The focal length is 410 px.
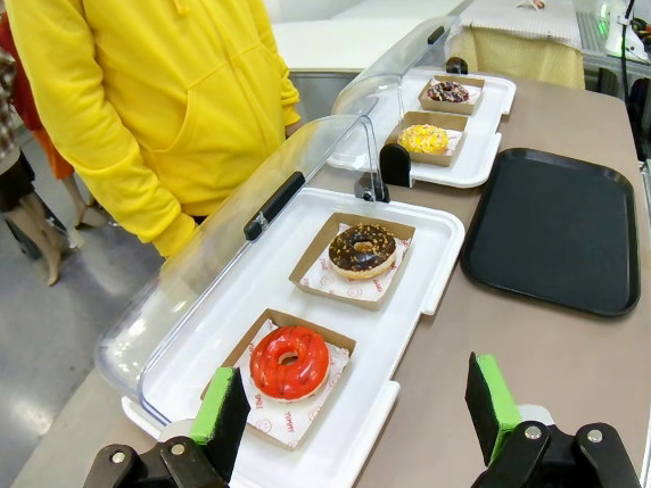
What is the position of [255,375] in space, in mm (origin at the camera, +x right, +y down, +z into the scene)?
(-78, 147, 439)

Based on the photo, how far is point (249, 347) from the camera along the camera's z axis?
48.6cm

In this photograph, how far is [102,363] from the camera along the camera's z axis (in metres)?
0.321

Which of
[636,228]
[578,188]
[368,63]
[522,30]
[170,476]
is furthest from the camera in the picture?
[522,30]

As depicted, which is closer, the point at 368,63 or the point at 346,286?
the point at 346,286

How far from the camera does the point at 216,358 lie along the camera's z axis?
0.507 m

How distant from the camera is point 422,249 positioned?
0.573m

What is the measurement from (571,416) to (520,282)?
7.76 inches

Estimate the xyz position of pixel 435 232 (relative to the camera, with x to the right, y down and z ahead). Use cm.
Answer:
(16.1, -1.7, 59.0)

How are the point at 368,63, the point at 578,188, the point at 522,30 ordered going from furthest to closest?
the point at 522,30
the point at 368,63
the point at 578,188

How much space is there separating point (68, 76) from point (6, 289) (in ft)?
8.870

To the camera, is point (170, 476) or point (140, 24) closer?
point (170, 476)

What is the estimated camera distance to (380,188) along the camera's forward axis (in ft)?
1.996

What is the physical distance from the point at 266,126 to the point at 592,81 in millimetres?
2180

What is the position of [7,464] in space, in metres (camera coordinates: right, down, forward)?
(-1.543, 1.069, 1.353)

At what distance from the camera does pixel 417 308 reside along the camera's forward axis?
0.504 meters

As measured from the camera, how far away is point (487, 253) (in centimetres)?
55.4

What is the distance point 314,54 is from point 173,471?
1410 millimetres

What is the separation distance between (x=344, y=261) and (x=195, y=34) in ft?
1.286

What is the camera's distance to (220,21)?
55.7 cm

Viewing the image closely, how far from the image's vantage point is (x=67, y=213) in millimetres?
2757

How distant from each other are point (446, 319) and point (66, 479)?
167.0 centimetres

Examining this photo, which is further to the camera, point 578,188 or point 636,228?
point 578,188
